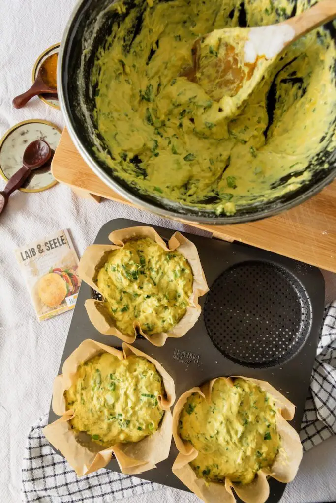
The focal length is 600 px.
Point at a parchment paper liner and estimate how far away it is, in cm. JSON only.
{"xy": [91, 449], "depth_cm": 59.8}
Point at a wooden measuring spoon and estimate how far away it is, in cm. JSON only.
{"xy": [37, 86], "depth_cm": 66.4}
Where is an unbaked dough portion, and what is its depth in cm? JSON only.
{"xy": [231, 432], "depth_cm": 58.8}
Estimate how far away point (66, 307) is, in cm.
65.9
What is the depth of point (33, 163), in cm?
65.5
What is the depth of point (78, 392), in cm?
60.0
